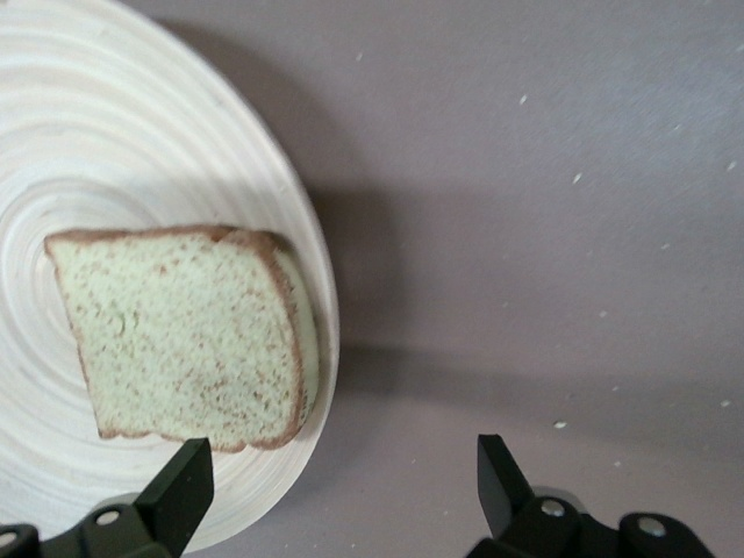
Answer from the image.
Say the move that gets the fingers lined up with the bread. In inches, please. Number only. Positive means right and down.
[-3.1, -1.1]

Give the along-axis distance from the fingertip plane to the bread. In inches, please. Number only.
2.1

